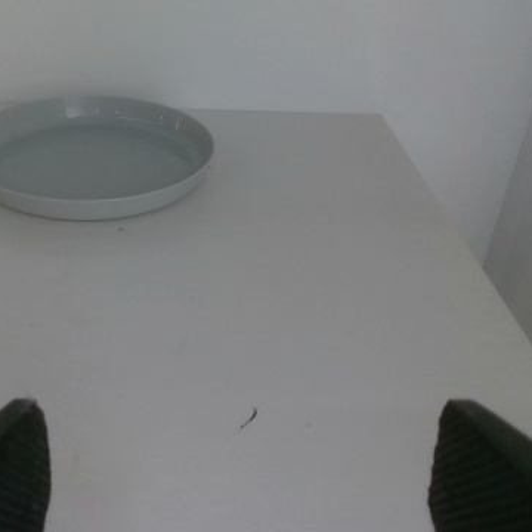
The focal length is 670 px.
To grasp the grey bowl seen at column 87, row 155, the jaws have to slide left.
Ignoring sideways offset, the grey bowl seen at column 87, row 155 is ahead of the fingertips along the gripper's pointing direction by 42.3 centimetres.
